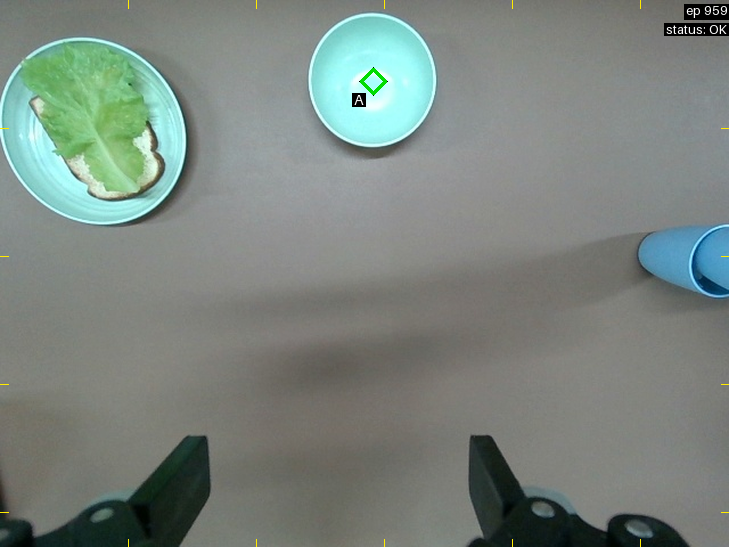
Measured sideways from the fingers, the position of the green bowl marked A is 0.7 inches right.
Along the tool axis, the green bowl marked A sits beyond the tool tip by 14.3 inches.
